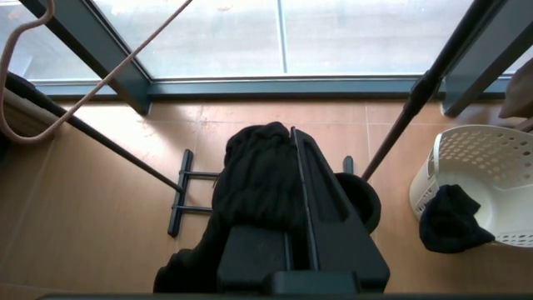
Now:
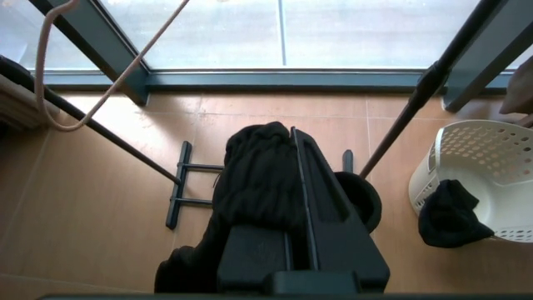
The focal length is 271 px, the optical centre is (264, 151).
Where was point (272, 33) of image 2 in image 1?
[271, 42]
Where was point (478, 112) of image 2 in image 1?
[477, 116]
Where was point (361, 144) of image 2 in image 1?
[362, 150]
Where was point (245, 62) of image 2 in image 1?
[245, 70]
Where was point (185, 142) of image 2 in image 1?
[186, 150]
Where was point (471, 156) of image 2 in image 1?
[471, 160]
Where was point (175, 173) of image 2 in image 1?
[176, 181]
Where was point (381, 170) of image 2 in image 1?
[382, 176]
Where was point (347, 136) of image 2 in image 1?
[347, 142]
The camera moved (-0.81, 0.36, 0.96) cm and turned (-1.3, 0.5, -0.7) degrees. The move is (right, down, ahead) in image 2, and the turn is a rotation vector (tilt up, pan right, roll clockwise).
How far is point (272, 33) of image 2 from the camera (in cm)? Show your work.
Match in image 1: (271, 42)
Lens distortion: small
Without the rotation = (271, 42) rotated by (1.3, -0.5, 0.7) degrees = (270, 35)
Parallax in x = 270 - 272 = -2 px, too small to triangulate
Depth by eye ~ 115.4 cm
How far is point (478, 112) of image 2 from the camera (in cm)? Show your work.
Match in image 1: (477, 116)
Lens distortion: small
Without the rotation = (477, 116) rotated by (1.3, -0.5, 0.7) degrees = (474, 113)
Parallax in x = 474 - 478 = -4 px, too small to triangulate
Depth by eye ~ 121.9 cm
